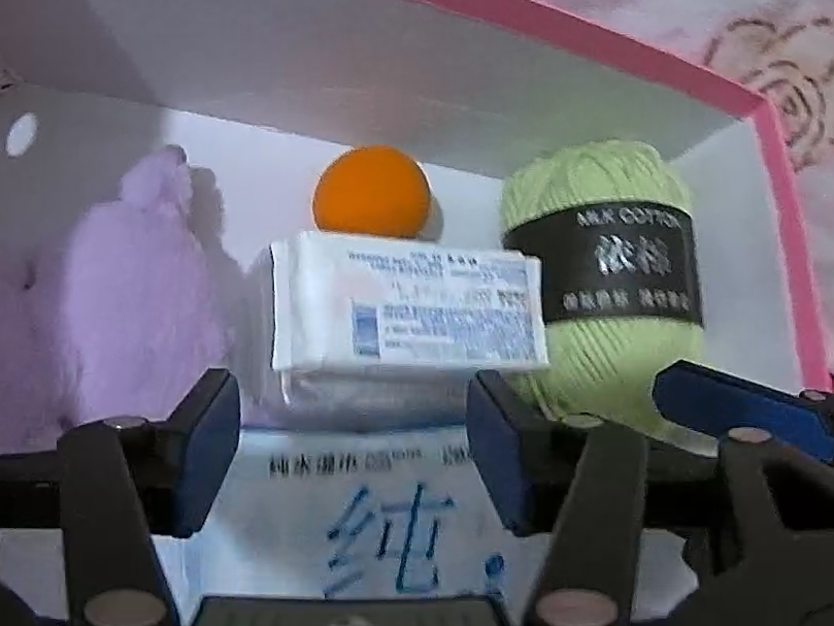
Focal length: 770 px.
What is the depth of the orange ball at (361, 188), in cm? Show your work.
Real size ~ 4.0 cm
Edges: (316, 184), (430, 195)
Size in pixels = sqrt((430 - 316)**2 + (195 - 184)**2) = 115 px
Distance = focal length * real size / size in pixels = 770 * 4.0 / 115 = 26.8 cm
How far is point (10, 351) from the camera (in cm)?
19.7
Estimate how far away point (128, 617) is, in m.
0.06
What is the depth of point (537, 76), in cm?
25.4
